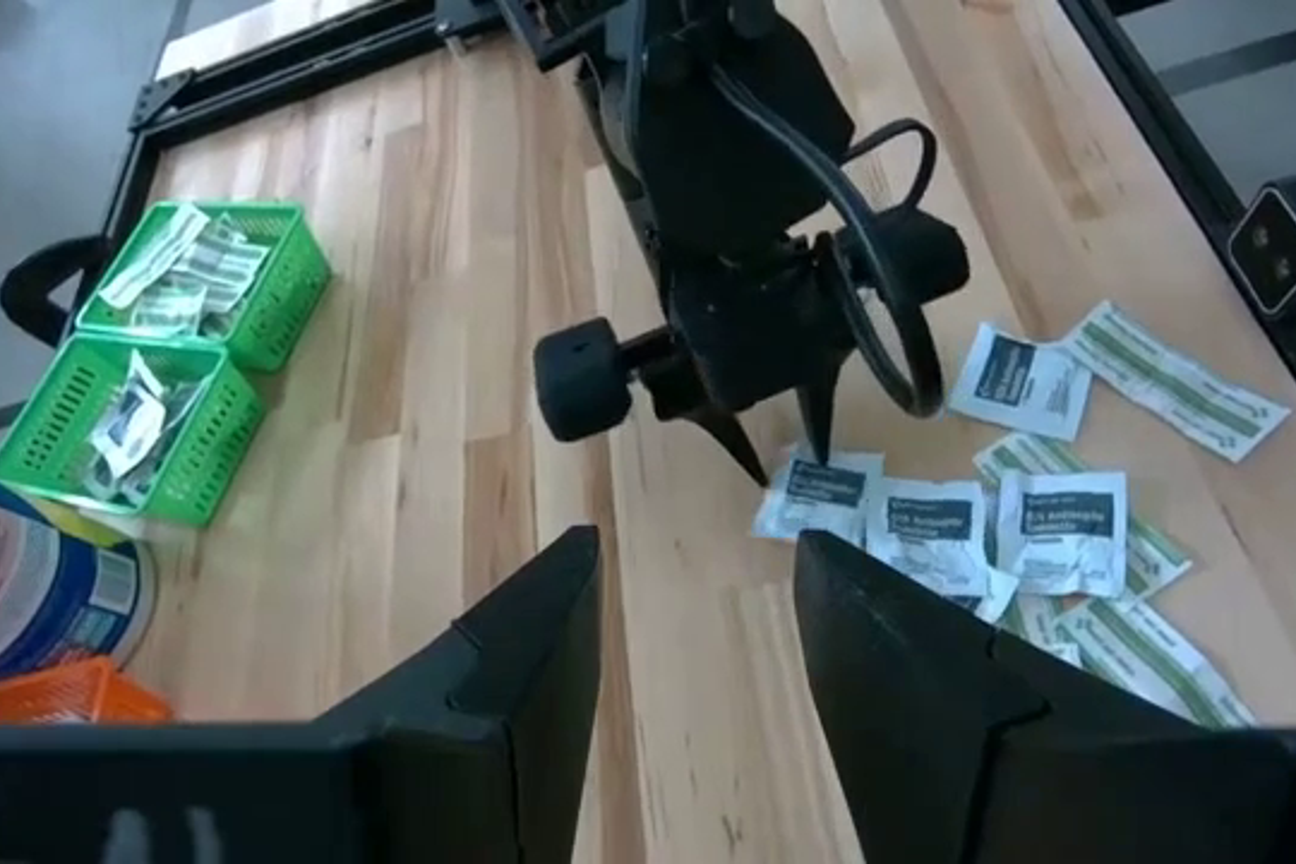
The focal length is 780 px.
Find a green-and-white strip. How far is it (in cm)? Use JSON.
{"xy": [1225, 416], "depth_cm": 33.7}
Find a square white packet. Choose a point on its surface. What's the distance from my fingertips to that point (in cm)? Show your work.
Where the fingertips would meet: pixel (712, 575), depth ≈ 11.0 cm
Square white packet: pixel (1059, 507), depth ≈ 33.7 cm
Ahead = object depth − fingertip depth = 33.7 − 11.0 = 22.7 cm
Right of the fingertips ≈ 17.3 cm
Down from the fingertips ≈ 1.1 cm
Total distance = √(ahead² + right² + down²) = √(22.7² + 17.3² + 1.1²) = 28.6 cm
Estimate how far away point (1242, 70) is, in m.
1.41
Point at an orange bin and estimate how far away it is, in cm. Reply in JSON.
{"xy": [78, 692], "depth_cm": 40.3}
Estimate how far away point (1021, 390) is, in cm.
36.8
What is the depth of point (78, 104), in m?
2.77
